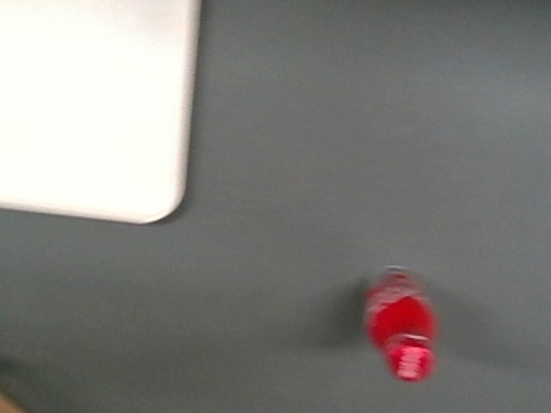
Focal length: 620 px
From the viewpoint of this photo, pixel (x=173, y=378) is 0.621 metres away.
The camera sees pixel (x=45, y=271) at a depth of 0.623 metres.
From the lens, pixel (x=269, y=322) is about 0.602 metres away.
